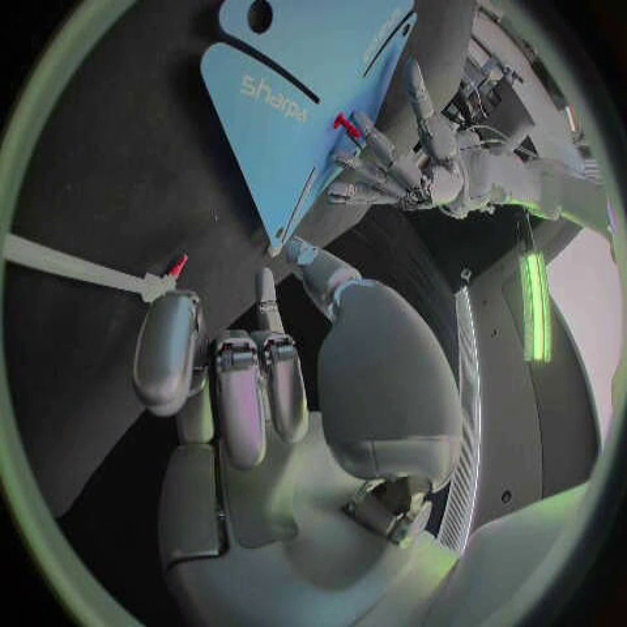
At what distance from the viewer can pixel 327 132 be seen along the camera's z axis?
5.70 inches

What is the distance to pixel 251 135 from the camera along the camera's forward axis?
3.42 inches

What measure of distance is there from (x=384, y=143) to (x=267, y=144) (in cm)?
15.2

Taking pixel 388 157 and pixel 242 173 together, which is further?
pixel 388 157

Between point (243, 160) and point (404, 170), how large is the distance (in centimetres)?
18.7

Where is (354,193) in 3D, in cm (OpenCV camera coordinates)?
(6.2, -13.1, 21.9)

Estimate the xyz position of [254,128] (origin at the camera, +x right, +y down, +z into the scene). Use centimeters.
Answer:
(-3.4, -9.2, 8.4)

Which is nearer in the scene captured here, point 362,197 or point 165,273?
point 165,273

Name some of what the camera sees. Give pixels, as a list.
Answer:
- paper [314,79]
- white stick [79,261]

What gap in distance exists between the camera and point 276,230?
214mm

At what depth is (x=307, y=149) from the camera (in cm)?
14.5

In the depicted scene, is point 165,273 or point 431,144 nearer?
point 165,273

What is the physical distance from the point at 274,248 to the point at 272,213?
6.6 centimetres

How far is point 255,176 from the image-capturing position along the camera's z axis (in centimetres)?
11.8

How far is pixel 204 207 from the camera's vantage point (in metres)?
0.107

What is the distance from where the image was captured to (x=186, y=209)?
3.73 inches

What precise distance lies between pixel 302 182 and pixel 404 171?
0.416 ft

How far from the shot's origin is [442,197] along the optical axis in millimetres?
178
